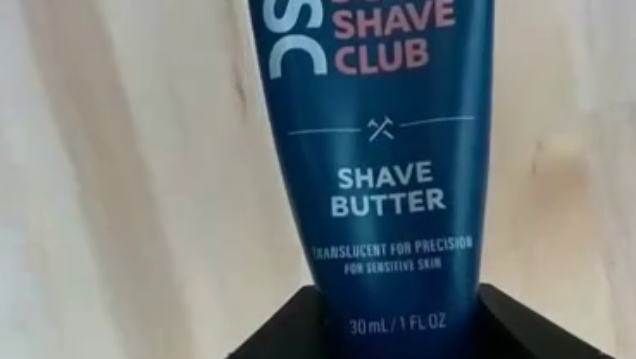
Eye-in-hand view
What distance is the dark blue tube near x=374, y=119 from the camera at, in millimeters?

85 millimeters

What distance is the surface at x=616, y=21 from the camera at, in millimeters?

157 millimeters

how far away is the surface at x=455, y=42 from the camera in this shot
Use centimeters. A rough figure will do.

8 centimeters

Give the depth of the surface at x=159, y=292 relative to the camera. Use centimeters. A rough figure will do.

19 centimeters

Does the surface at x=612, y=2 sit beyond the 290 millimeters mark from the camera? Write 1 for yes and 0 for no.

0

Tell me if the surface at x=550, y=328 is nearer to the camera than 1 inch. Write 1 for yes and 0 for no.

0

